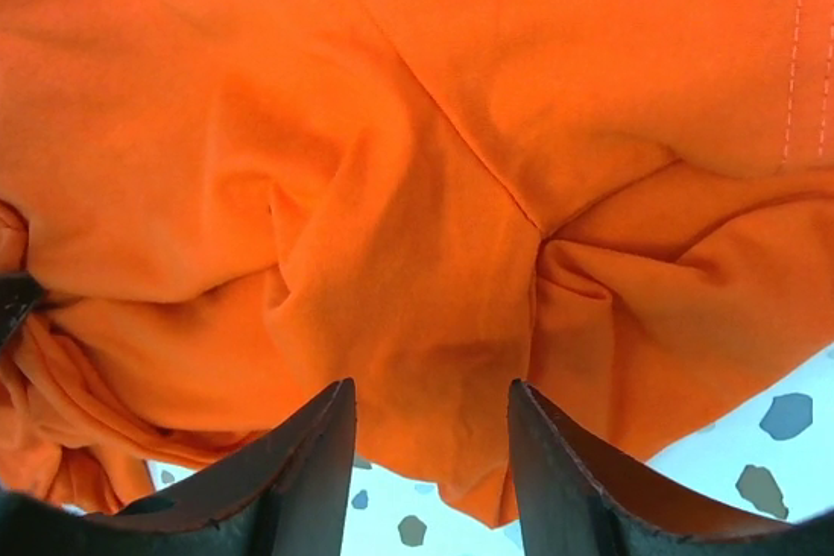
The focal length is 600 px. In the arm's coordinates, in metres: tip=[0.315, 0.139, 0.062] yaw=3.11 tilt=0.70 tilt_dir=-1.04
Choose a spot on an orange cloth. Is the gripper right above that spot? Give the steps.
Orange cloth: at (435, 175)
Spot straight below the gripper: (456, 371)
Offset right in the image: about -0.006 m
Offset up in the image: about 0.053 m
Image right, in the arm's axes = (cos(yaw), sin(yaw)) = (cos(3.11), sin(3.11)) = (-1.000, 0.032)
Image up, in the arm's axes = (-sin(yaw), cos(yaw)) = (-0.032, -1.000)
Move = offset right * image right + offset up * image up = -0.006 * (-1.000, 0.032) + 0.053 * (-0.032, -1.000) = (0.004, -0.053) m
Target = tip + move = (0.315, 0.139) + (0.004, -0.053) = (0.319, 0.086) m
Length of the move = sqrt(0.004^2 + (-0.053)^2) = 0.053 m
Lined up (within 0.02 m)? 0.053 >= 0.02, so no
